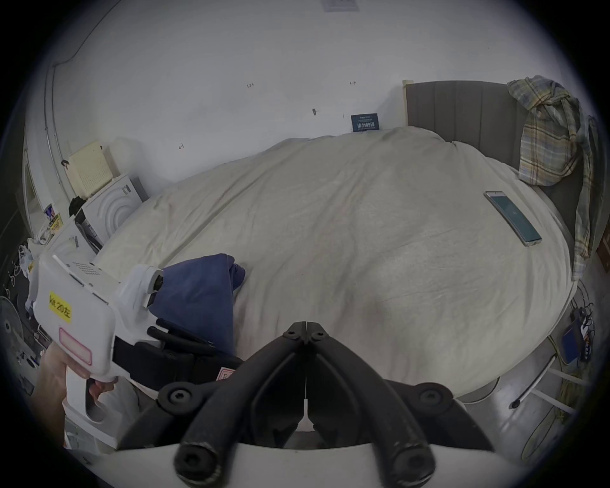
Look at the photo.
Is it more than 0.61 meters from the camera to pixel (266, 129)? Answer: Yes.
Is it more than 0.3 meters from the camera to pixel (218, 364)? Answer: No.
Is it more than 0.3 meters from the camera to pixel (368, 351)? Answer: No.
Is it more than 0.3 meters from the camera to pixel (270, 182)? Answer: Yes.
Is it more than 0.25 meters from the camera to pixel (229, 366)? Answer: No.
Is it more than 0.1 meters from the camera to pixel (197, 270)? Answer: Yes.
